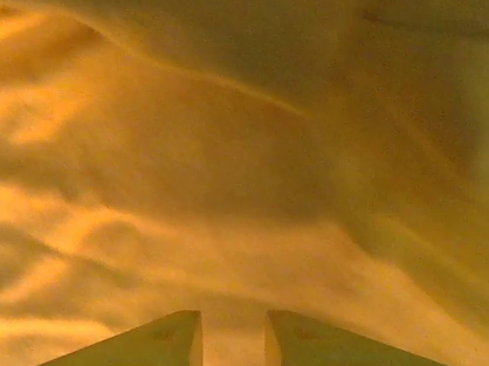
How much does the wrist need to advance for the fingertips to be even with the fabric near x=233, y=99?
3.0 cm
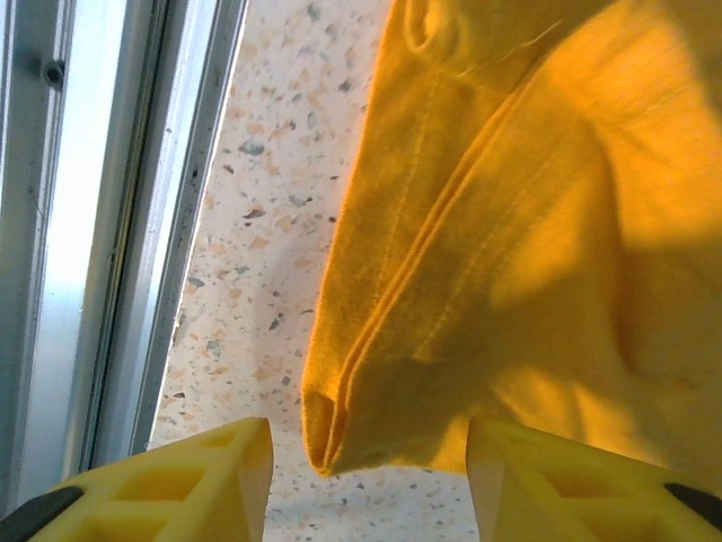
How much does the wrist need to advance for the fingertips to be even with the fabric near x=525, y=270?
2.6 cm
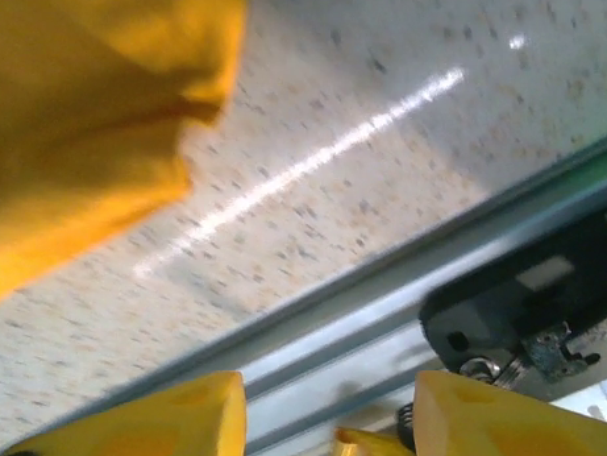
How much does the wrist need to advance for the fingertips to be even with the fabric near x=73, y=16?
7.5 cm
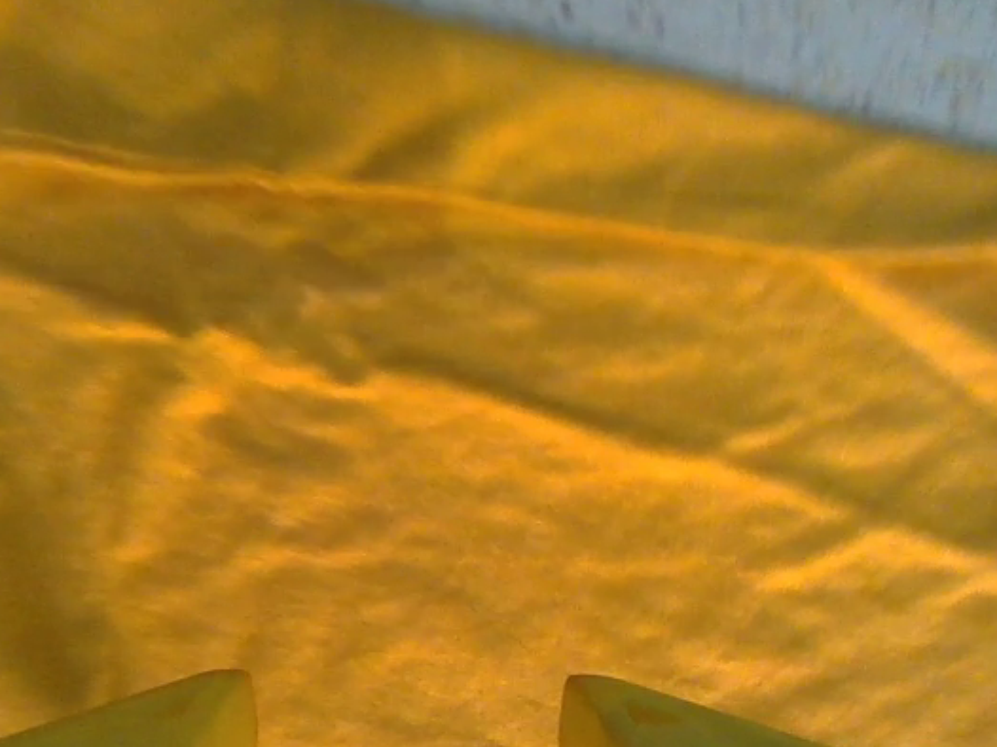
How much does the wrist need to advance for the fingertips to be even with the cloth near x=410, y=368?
8.0 cm
